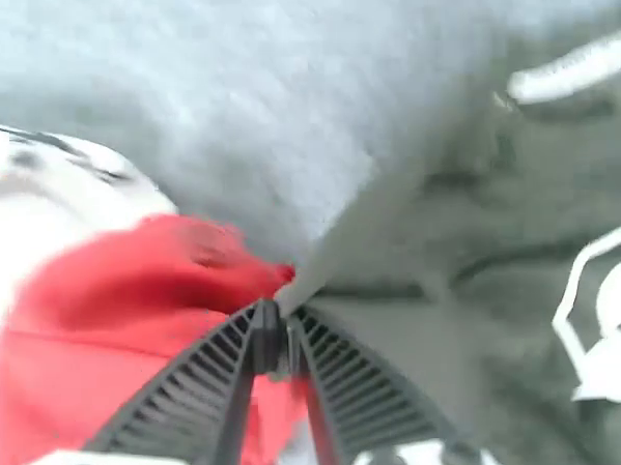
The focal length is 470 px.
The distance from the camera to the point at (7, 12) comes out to 254 millimeters.
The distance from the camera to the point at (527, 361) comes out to 246 millimeters.
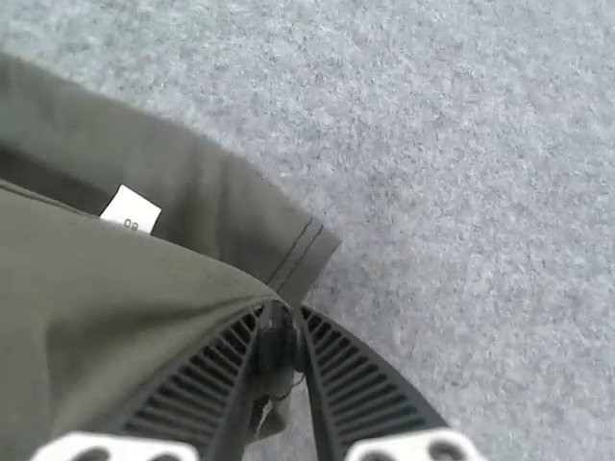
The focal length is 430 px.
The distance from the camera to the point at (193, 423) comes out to 82 millimeters.
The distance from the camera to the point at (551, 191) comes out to 289 millimeters.
